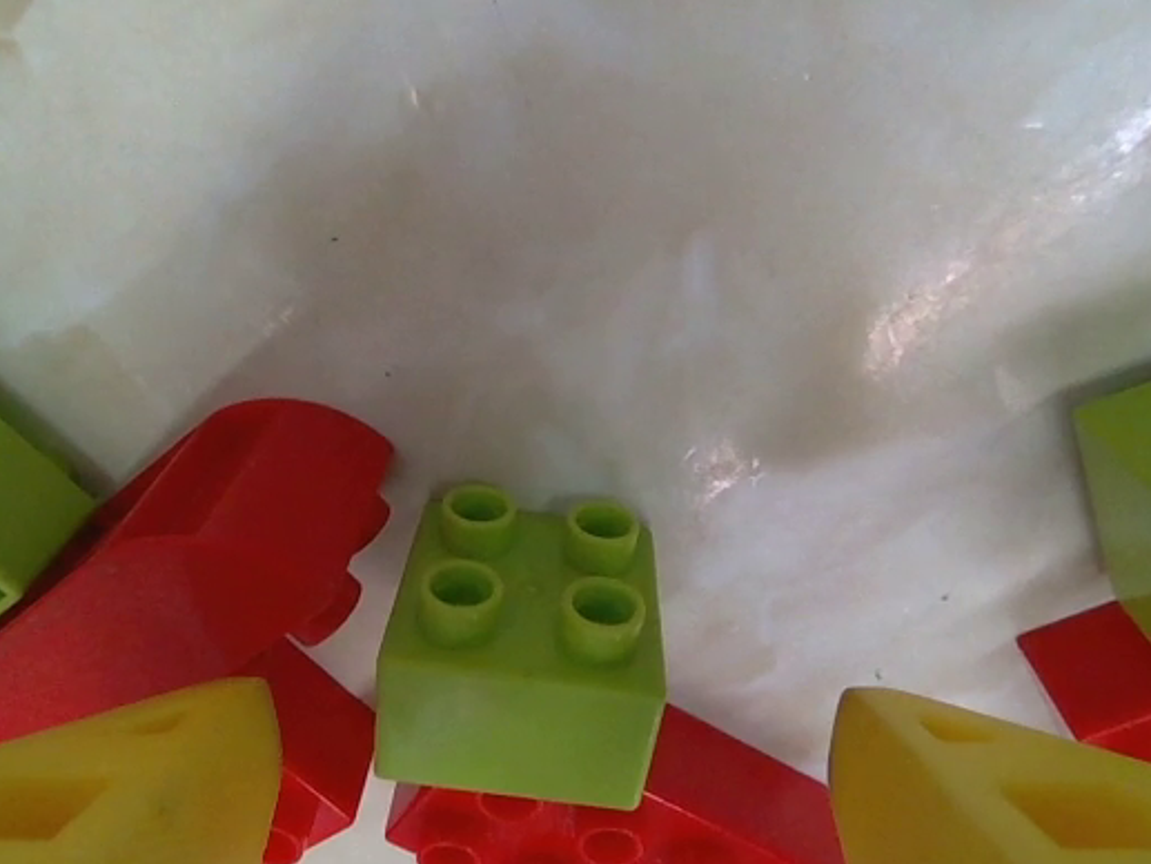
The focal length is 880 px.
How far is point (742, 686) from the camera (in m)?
0.13
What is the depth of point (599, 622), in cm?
10.3
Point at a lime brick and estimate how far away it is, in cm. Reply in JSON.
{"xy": [522, 680], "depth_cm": 9.4}
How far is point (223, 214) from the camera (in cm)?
10.4
